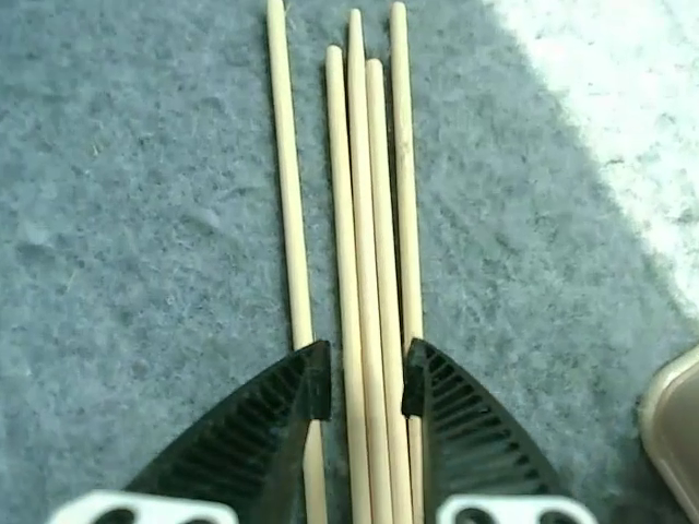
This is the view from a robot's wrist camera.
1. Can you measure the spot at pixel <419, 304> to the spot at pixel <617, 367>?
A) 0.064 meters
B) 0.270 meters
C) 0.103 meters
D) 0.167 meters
A)
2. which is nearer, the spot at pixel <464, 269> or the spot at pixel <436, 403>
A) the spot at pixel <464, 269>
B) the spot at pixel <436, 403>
B)
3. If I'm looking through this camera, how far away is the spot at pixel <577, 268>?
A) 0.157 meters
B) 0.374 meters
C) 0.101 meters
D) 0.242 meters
A)
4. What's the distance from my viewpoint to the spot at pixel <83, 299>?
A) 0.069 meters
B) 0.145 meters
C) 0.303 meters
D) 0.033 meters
B)
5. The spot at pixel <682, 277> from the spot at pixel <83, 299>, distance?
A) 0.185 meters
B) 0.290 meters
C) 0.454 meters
A)
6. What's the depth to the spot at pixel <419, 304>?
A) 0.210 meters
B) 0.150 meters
B)
